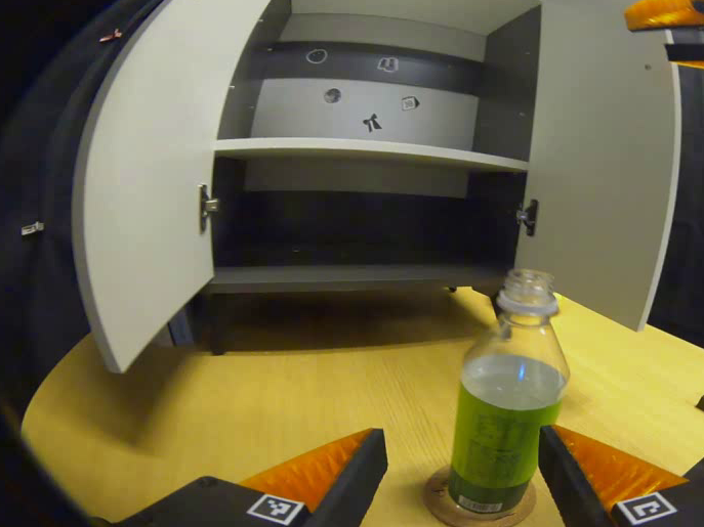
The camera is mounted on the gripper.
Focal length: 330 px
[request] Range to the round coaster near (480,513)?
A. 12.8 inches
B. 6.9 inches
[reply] B
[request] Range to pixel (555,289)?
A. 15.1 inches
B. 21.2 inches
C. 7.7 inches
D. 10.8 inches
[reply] A
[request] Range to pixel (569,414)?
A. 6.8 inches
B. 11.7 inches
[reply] B
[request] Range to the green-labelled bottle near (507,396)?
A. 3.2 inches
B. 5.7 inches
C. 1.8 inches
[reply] B
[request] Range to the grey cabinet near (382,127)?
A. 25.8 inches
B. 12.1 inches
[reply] A
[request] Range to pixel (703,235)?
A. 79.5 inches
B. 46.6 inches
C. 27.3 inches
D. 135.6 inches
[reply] C
